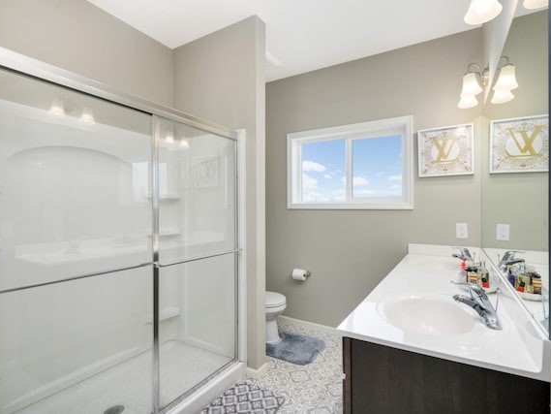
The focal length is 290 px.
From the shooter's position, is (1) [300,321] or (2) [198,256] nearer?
(2) [198,256]

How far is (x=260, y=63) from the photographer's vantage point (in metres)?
2.05

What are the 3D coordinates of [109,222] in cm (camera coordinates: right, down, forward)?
(-79, 7, 144)

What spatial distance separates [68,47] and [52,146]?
3.39 ft

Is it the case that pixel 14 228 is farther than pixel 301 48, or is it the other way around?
pixel 301 48

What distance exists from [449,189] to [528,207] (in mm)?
1205

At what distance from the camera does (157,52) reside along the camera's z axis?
2407mm

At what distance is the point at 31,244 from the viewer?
1.19 meters

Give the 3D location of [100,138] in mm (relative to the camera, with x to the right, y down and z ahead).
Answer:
(-822, -324, 1410)

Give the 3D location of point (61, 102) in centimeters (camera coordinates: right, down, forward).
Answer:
(-89, -43, 125)

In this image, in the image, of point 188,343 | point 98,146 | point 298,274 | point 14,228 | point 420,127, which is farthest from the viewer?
point 298,274

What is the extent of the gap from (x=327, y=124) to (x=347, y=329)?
2049 mm

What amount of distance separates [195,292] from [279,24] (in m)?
1.95

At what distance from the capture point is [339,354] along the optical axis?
2.28 metres

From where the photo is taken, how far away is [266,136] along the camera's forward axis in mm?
3021

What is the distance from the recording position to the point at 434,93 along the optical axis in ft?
7.20

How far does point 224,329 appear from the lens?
2.03 m

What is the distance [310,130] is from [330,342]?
190 centimetres

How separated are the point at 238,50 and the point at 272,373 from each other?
230 centimetres

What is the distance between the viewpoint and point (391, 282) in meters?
1.55

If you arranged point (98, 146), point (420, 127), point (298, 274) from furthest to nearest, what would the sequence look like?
point (298, 274), point (420, 127), point (98, 146)

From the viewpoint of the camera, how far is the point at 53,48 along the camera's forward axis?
5.94 ft

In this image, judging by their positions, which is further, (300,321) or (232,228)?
(300,321)
